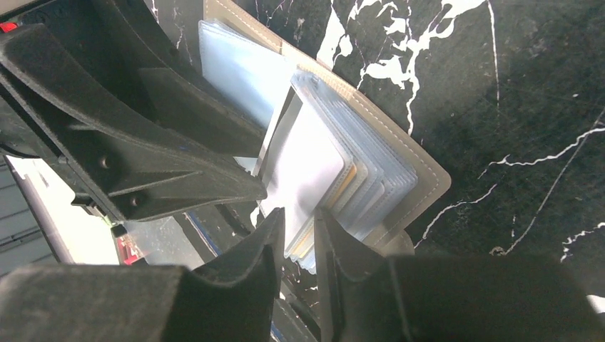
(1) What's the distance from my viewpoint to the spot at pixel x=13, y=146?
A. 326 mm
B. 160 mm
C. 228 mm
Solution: B
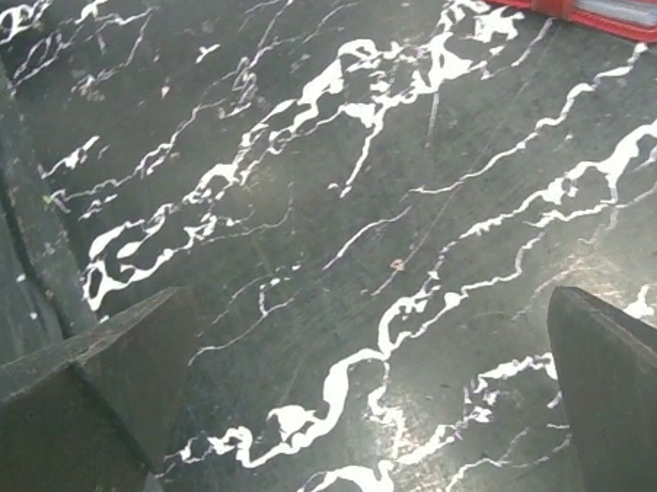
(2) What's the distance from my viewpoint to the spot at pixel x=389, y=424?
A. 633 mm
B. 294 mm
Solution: B
